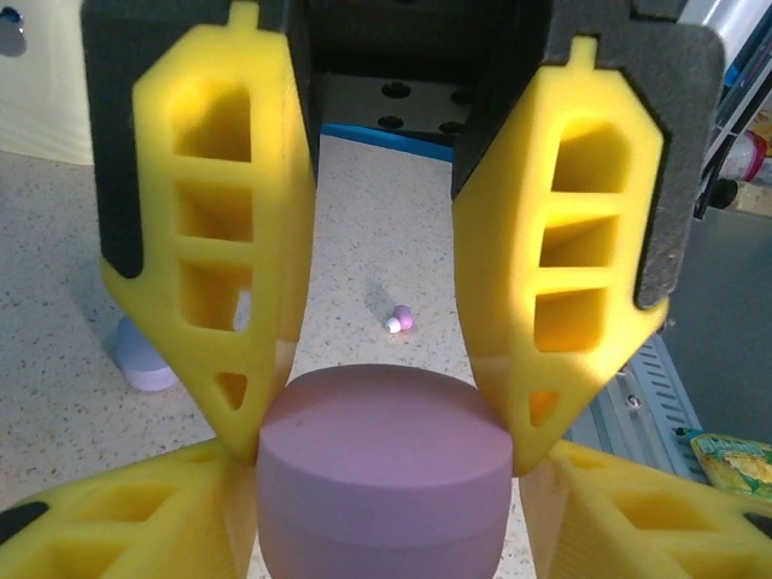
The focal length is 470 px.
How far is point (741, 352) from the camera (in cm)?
44.2
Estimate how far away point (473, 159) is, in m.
0.095
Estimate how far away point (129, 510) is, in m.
0.070
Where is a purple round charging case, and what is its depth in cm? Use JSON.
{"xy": [381, 471], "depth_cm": 6.1}
